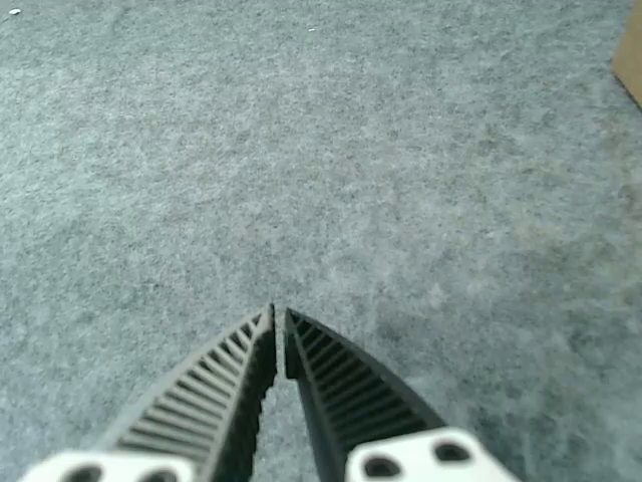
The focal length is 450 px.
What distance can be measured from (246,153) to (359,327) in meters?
0.12

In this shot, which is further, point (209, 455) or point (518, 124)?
point (518, 124)

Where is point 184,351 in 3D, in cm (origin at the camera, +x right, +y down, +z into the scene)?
(-5.8, 4.5, 19.1)

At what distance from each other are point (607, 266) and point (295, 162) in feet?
0.48

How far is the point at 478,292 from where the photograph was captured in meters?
0.18

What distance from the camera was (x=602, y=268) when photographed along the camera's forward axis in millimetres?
176

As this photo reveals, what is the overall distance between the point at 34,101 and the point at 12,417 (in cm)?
21.4

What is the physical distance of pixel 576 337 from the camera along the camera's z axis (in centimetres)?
16.5

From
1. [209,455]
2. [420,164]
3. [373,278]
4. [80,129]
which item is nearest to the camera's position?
[209,455]

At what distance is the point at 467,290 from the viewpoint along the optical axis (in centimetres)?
18.1

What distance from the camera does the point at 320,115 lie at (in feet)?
0.82

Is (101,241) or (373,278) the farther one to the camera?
(101,241)

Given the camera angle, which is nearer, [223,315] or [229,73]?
[223,315]

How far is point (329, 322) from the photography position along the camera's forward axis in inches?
7.27

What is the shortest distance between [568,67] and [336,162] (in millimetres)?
131

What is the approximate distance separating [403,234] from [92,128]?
205mm

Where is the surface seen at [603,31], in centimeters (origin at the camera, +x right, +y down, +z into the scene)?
(15.4, -11.5, 24.6)

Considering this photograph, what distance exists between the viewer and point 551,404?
0.16 metres

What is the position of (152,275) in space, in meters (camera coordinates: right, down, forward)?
(-0.079, 0.015, 0.213)

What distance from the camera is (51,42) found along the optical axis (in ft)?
1.12

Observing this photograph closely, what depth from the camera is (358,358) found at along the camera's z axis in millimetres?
101

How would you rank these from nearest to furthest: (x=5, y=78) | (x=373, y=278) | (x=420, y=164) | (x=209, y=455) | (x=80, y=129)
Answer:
(x=209, y=455) → (x=373, y=278) → (x=420, y=164) → (x=80, y=129) → (x=5, y=78)

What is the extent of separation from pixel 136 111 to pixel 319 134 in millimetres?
121
